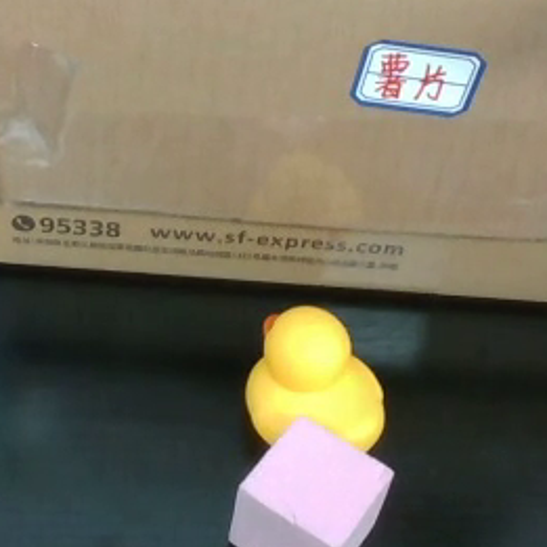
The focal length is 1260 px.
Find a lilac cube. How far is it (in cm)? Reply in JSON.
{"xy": [309, 501], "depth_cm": 39.9}
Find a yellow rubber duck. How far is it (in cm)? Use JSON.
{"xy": [309, 376], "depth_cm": 43.6}
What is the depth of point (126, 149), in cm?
44.1
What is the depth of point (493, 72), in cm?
40.7
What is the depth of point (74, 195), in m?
0.461
